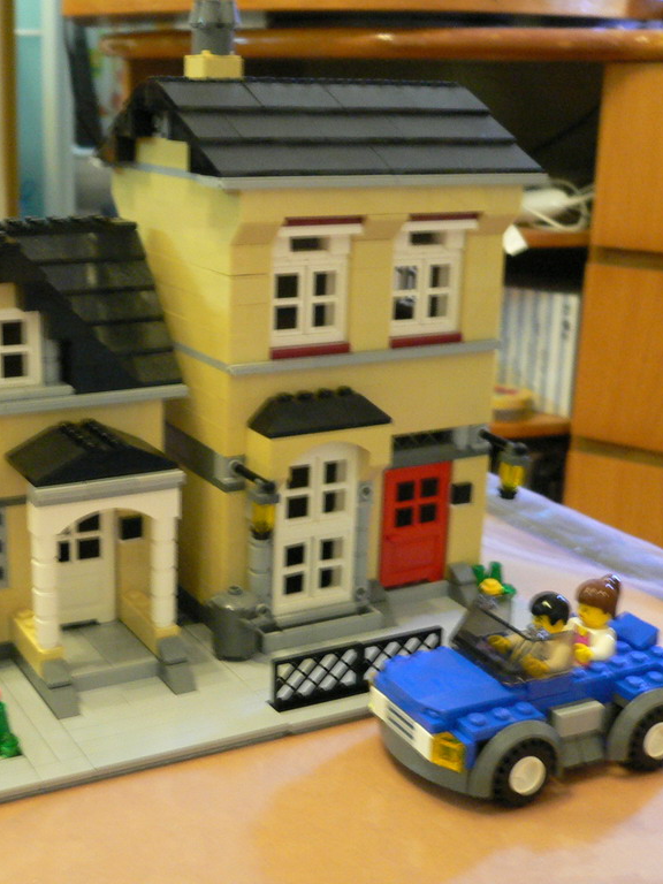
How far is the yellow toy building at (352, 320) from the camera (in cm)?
44.2
